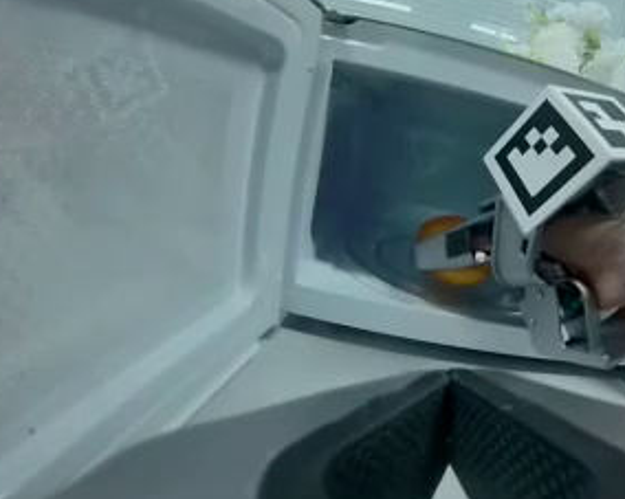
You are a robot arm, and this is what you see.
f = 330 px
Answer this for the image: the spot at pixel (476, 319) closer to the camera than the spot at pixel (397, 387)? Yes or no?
no
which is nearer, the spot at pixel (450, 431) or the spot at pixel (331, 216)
the spot at pixel (450, 431)
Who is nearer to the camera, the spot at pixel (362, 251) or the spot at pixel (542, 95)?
the spot at pixel (542, 95)
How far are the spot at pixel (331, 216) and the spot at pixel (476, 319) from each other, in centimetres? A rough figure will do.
about 23 centimetres
